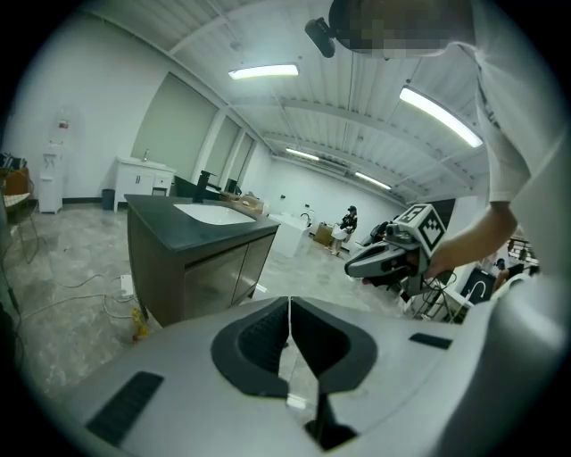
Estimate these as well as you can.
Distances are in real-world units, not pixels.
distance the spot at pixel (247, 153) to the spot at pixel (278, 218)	339 cm
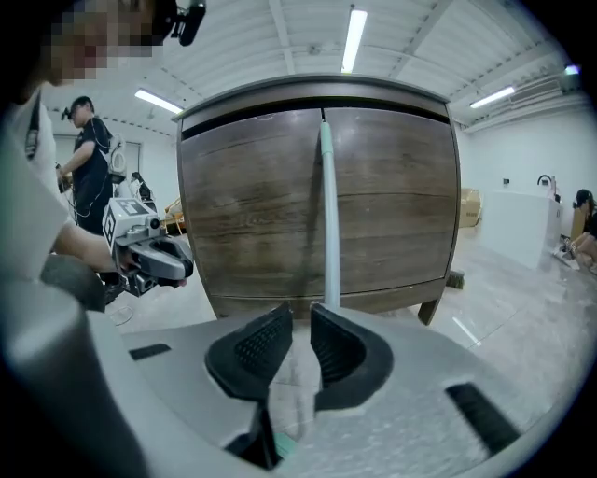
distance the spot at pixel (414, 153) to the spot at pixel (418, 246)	23 cm
